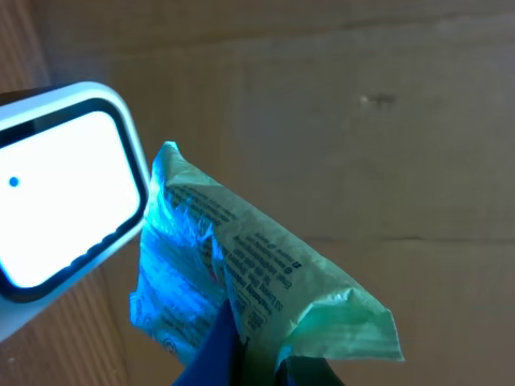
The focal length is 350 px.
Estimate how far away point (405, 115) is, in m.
0.234
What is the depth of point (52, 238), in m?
0.157
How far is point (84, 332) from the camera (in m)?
0.267
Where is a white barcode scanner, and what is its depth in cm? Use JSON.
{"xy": [34, 175], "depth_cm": 14.7}
